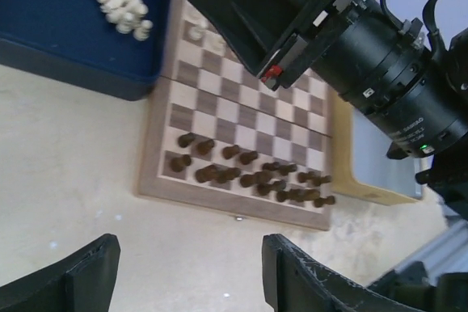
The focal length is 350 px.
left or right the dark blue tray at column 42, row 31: left
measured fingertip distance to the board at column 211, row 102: 12.5 inches
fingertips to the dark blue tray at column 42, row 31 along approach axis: 11.5 inches
